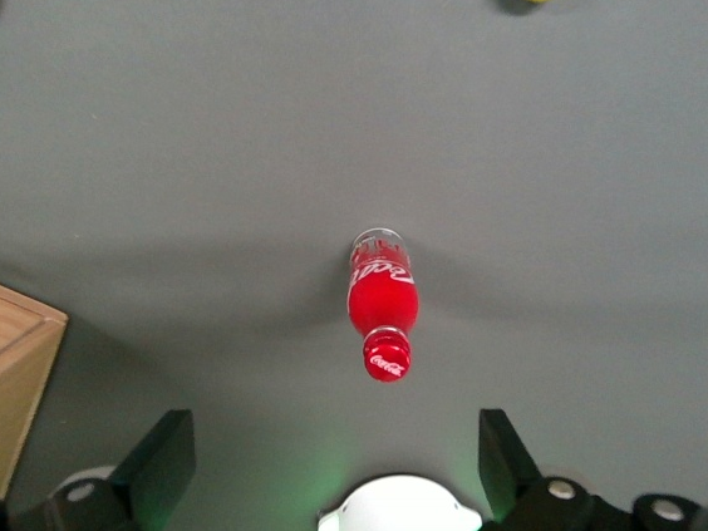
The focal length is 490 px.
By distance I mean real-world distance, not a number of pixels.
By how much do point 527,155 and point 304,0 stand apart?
0.226m

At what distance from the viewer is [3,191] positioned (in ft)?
1.402

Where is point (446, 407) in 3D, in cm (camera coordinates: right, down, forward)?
(9.9, 15.2, 52.0)

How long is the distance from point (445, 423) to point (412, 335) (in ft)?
0.384

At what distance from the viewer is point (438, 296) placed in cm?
47.0

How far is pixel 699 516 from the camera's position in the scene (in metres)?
0.085

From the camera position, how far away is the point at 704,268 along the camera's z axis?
18.17 inches

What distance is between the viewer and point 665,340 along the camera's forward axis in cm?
49.2

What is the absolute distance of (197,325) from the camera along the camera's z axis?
18.88 inches

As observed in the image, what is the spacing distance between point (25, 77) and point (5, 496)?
18.44 inches

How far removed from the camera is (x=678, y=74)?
395 mm

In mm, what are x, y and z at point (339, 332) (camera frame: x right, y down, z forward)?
(-14, 66, 484)

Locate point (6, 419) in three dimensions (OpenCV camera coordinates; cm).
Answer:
(-31.9, 14.2, 44.9)

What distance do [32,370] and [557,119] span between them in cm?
52.2

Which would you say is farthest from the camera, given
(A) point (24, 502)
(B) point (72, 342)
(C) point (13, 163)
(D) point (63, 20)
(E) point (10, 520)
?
(A) point (24, 502)

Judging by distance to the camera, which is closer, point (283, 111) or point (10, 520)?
point (10, 520)

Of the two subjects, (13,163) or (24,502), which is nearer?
(13,163)

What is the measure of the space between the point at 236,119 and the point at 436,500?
44.2 centimetres

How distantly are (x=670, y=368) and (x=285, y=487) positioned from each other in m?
0.442

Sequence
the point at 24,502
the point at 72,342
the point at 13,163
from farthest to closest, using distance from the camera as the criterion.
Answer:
the point at 24,502 → the point at 72,342 → the point at 13,163

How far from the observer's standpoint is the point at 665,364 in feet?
1.649

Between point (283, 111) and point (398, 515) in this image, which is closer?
point (283, 111)

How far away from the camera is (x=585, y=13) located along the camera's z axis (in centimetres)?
37.6
